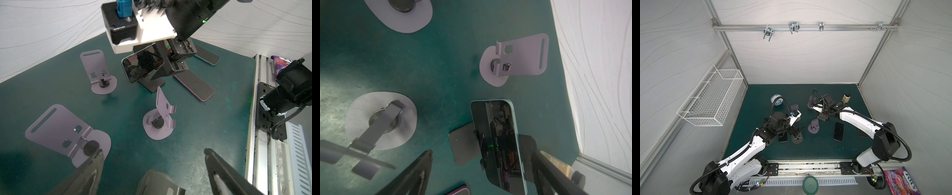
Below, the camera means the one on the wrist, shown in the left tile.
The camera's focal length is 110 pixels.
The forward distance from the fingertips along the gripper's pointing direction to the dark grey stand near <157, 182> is 2.6 centimeters.
